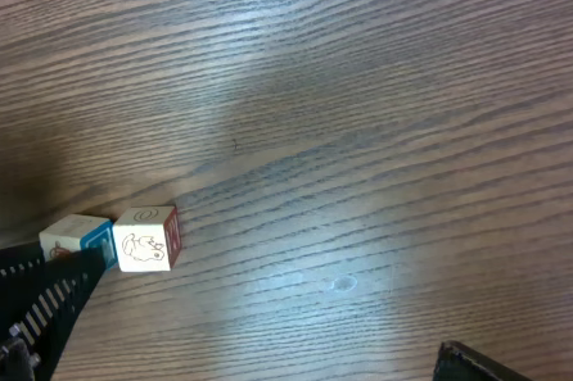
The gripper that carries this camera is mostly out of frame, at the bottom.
1. Could you estimate how far the pale block at pixel (147, 226) is from the fingertips of the gripper?
14.7 cm
